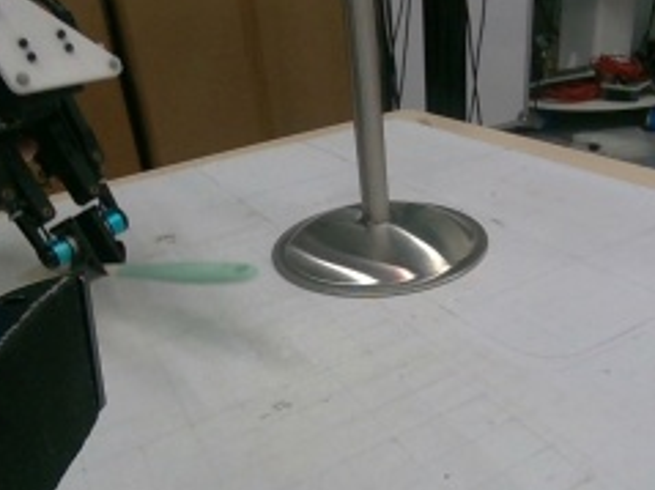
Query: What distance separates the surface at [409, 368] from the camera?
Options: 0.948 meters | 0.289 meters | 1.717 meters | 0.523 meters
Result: 0.289 meters
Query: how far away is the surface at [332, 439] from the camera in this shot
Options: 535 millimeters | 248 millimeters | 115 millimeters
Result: 248 millimeters
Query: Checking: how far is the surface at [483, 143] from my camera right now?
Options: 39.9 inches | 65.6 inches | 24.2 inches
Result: 24.2 inches
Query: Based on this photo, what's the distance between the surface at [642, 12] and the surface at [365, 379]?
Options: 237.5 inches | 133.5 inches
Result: 133.5 inches
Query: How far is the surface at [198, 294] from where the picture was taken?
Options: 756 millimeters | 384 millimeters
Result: 384 millimeters
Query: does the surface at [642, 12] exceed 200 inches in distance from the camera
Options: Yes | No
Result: No
